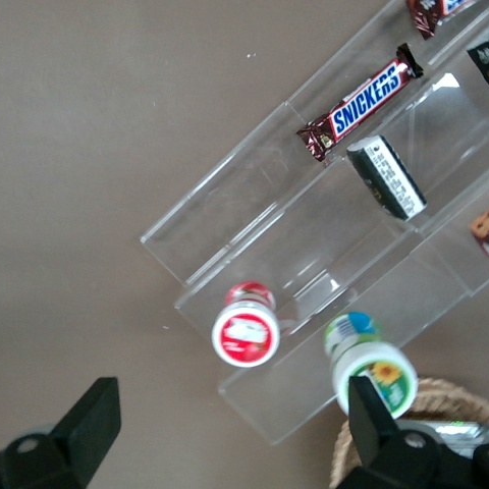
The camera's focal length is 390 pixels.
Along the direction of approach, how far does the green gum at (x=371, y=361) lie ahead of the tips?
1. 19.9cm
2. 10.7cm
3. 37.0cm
2.
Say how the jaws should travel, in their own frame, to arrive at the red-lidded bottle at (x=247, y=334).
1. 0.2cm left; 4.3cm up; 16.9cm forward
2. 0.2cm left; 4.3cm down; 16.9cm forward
2.
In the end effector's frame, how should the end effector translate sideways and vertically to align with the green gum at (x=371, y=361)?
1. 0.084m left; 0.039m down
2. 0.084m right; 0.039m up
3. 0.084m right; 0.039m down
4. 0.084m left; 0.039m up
3.
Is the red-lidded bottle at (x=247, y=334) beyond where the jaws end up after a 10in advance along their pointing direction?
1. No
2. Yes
1.
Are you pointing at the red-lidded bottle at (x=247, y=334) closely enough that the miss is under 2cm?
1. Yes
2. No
2.
